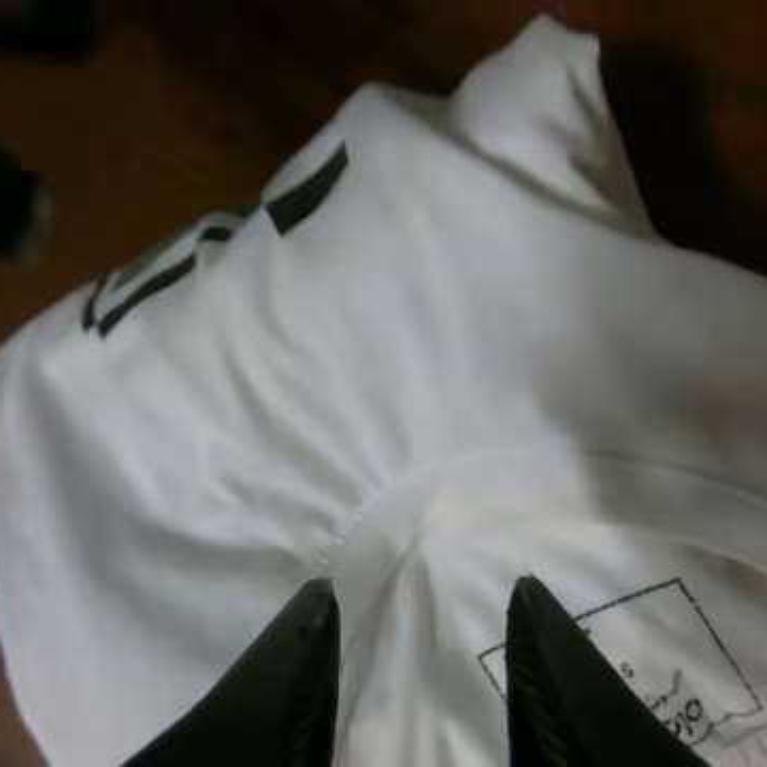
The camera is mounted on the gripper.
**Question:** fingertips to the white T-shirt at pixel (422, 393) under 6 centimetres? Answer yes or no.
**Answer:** no

